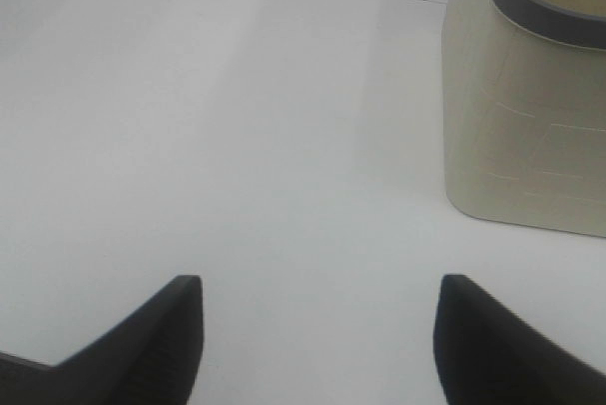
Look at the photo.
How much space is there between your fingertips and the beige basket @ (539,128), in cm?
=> 27.1 cm
